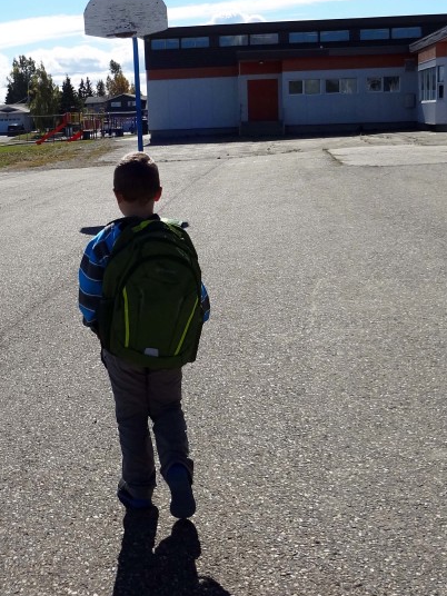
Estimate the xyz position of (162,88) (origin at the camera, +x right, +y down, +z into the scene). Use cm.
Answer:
(-305, -1057, 3871)

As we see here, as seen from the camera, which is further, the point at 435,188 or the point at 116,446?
the point at 435,188

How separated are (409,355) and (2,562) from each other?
3.17 m

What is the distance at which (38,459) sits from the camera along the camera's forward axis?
395 centimetres

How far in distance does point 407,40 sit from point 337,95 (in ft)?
25.8

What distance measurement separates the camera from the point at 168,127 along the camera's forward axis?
129ft

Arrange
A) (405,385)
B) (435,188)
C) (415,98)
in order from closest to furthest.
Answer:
(405,385)
(435,188)
(415,98)

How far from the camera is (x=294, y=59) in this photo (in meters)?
36.5

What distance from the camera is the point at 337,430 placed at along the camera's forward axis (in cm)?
419

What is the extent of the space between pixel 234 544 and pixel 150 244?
125 cm

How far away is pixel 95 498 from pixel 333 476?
1.10 metres

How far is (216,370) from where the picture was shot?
515 centimetres

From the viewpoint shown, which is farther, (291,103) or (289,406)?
(291,103)

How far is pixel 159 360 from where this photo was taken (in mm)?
3214

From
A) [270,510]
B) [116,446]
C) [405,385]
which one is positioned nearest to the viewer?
[270,510]

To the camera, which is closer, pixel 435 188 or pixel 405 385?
pixel 405 385

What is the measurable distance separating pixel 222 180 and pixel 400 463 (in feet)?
45.0

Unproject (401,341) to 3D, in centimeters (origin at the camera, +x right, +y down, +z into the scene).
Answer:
(125, 30, 563)

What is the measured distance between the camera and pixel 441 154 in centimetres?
2017

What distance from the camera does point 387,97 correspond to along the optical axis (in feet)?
122

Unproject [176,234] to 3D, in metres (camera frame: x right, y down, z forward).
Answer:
(-0.20, -0.27, 3.21)

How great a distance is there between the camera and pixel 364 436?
4.13 metres

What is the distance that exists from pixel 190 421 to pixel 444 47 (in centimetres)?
2957
